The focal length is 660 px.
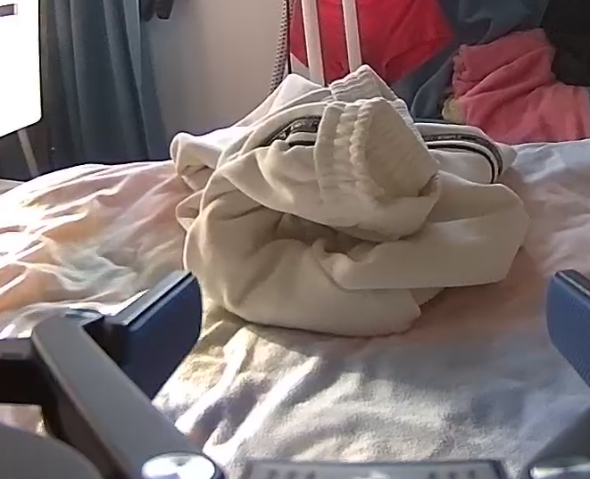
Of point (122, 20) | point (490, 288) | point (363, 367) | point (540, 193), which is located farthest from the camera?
point (122, 20)

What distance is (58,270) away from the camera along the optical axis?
1.984ft

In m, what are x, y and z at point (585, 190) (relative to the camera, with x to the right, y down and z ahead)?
(0.302, -0.046, 0.651)

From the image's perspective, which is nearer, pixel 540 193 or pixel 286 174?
pixel 286 174

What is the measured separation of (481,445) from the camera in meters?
0.36

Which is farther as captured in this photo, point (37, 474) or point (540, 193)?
point (540, 193)

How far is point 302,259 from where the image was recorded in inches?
20.18

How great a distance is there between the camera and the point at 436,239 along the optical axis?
20.60 inches

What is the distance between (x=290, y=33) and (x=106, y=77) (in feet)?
2.55

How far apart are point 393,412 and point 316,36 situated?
1040mm

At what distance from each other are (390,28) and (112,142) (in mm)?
1010

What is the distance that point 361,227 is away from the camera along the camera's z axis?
507mm

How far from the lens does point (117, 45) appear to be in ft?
6.35

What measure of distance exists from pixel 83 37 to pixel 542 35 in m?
1.35

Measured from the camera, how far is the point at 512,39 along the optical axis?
5.047ft

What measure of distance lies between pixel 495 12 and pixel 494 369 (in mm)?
1408

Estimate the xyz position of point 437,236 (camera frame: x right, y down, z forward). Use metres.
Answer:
(0.113, -0.001, 0.525)

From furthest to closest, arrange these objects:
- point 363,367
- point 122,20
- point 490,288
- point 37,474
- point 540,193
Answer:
point 122,20, point 540,193, point 490,288, point 363,367, point 37,474

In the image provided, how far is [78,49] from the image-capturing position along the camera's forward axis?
1.95 metres

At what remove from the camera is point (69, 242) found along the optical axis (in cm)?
65.2

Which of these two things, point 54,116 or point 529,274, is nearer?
point 529,274

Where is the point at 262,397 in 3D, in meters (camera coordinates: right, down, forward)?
(-0.023, 0.106, 0.440)

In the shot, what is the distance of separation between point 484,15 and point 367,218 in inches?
51.35
